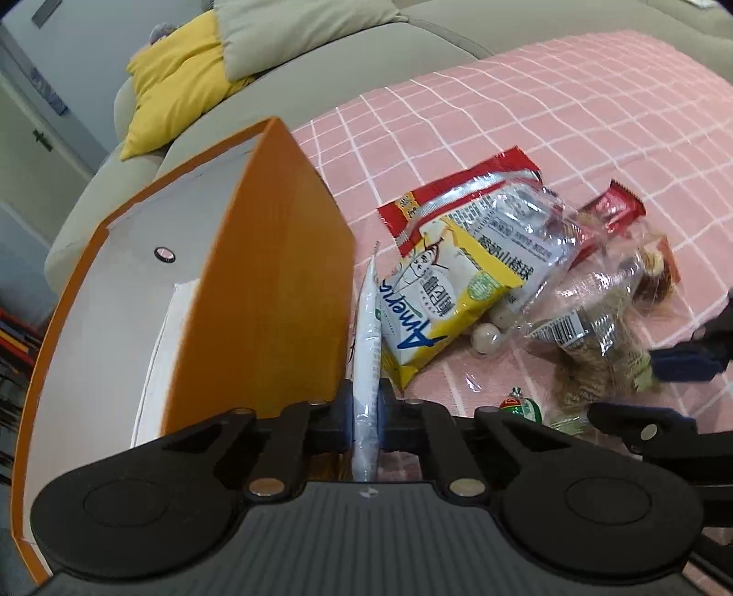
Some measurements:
The orange box at (257,294) lies at roughly 13 cm from the camera.
The white sachet at (369,330) lies at roughly 14 cm from the camera.
Point (558,261) lies at roughly 15 cm from the camera.
